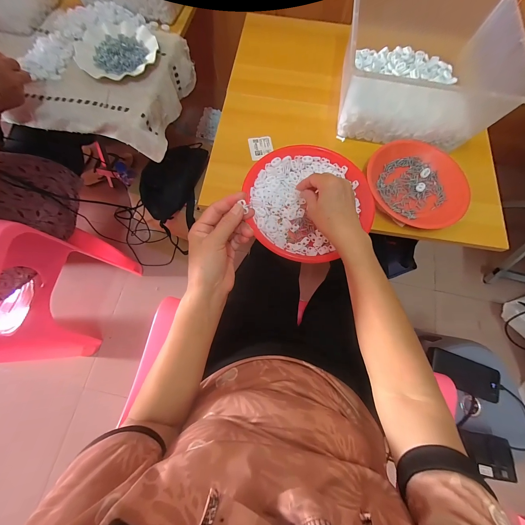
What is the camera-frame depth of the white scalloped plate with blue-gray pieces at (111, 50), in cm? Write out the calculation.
Opposite edges: (74, 48), (159, 48)
Physical span across the view: about 20.0 cm
Span in pixels = 159 - 74 = 85 px
Focal length: about 230 px
Distance = focal length * physical span / span in pixels = 230 * 20.0 / 85 = 54.1 cm
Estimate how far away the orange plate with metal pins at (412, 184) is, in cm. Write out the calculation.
Opposite edges: (368, 184), (469, 184)
Physical span across the view: about 19.6 cm
Span in pixels = 469 - 368 = 101 px
Distance = focal length * physical span / span in pixels = 230 * 19.6 / 101 = 44.6 cm
